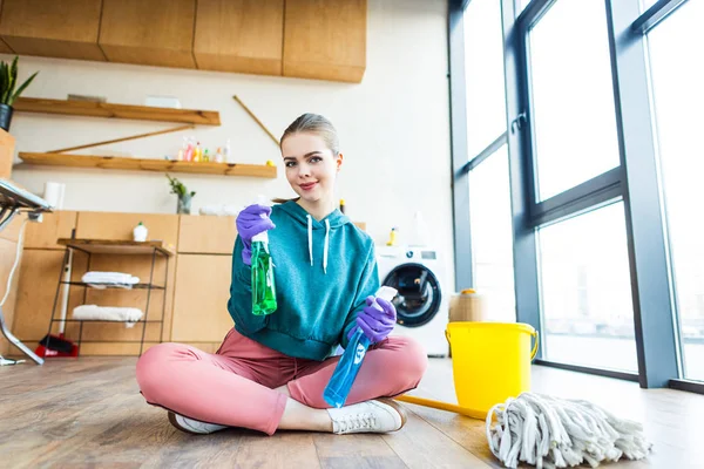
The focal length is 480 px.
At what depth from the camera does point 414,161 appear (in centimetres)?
419

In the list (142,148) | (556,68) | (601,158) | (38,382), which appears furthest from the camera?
(142,148)

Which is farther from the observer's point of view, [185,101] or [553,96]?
[185,101]

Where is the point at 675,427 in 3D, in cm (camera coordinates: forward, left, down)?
(122, -82, 49)

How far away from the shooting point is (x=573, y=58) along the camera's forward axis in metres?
2.76

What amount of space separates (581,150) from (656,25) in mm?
682

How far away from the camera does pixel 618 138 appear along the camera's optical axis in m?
2.13

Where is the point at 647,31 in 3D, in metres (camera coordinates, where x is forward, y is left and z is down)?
(2.20, -1.35, -0.93)

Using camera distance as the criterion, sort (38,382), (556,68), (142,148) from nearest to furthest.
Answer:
1. (38,382)
2. (556,68)
3. (142,148)

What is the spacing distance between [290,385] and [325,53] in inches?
130

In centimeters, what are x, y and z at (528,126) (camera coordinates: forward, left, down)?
(312, -115, -70)

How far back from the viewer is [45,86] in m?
3.84

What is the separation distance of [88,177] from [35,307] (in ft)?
3.60

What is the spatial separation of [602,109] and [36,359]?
3222 millimetres

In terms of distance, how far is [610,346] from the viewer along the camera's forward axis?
2.35 meters

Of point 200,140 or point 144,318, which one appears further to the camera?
point 200,140

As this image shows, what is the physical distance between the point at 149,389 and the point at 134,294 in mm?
2532

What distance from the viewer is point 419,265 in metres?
3.46

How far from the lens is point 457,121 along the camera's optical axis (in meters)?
4.23

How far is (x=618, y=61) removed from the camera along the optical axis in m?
2.18

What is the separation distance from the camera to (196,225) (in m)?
3.38

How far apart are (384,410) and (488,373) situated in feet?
1.19

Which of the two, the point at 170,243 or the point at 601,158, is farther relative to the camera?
the point at 170,243
